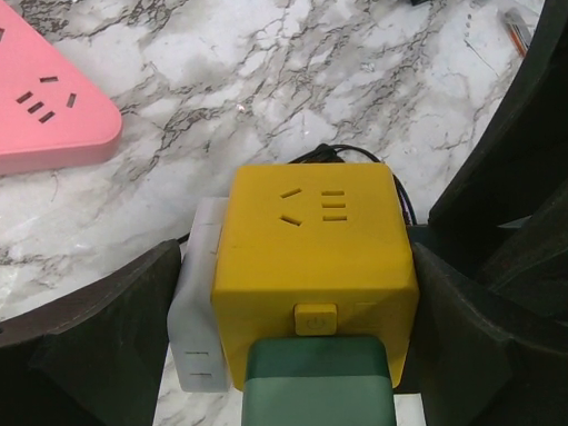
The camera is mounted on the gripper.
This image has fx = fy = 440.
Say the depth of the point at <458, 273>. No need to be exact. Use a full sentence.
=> From where the picture was taken, the point at <458, 273> is about 11cm away.
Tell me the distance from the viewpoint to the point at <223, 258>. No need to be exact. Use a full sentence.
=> The point at <223, 258> is at a depth of 13cm.
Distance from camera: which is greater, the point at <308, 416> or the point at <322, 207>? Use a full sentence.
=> Comparing how far the point at <308, 416> and the point at <322, 207> are from the camera, the farther is the point at <322, 207>.
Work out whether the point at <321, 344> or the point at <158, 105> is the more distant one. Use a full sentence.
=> In terms of distance to the camera, between the point at <321, 344> and the point at <158, 105> the larger belongs to the point at <158, 105>.
